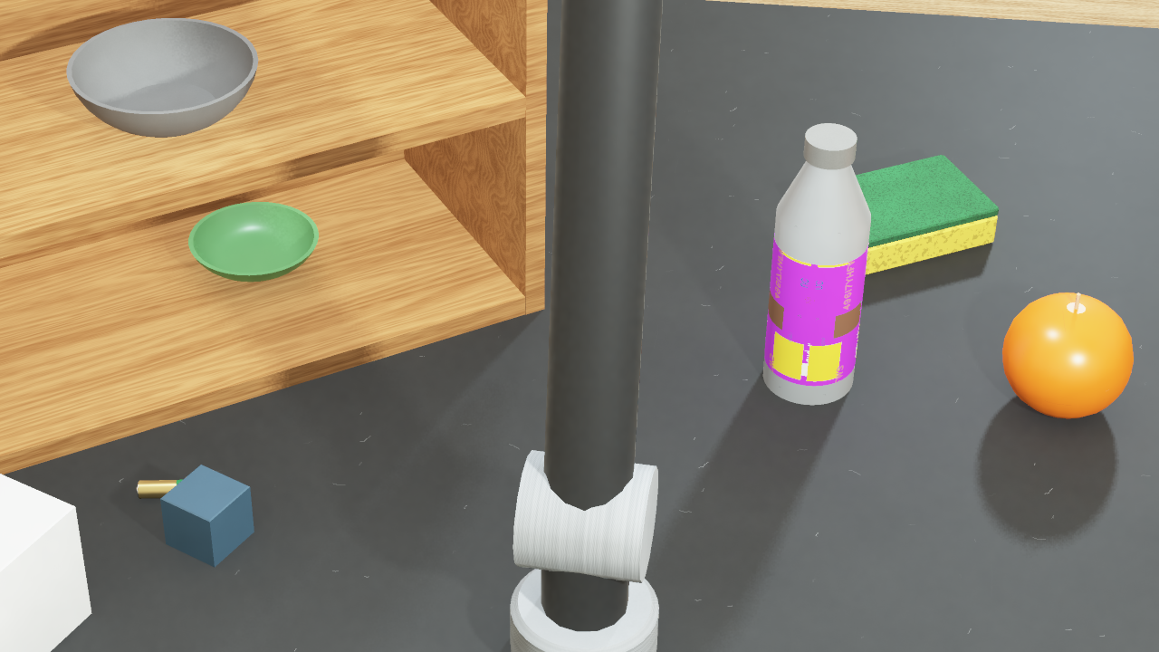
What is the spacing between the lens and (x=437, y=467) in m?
1.356

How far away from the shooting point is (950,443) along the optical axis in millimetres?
1382

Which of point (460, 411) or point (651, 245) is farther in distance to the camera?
point (651, 245)

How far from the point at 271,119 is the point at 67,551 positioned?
29.5 centimetres

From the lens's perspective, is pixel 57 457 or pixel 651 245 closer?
pixel 57 457

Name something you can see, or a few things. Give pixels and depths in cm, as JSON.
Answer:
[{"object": "sponge", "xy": [924, 213], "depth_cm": 152.9}]

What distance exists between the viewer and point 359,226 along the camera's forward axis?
60.32 inches

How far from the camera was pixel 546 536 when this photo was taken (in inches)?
45.50

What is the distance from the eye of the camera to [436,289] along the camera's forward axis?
1477 millimetres

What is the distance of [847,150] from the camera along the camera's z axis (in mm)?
1317

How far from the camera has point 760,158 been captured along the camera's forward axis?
1.633 m

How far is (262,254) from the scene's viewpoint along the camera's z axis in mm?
1498

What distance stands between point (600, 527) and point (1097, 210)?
0.587 m

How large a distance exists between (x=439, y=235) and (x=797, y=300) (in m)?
0.278

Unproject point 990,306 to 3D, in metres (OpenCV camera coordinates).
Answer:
(0.268, -0.013, 1.495)

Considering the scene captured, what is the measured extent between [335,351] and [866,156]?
0.439m

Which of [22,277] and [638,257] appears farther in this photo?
[22,277]

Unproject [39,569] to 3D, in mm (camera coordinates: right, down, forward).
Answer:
(-282, 127, 1195)
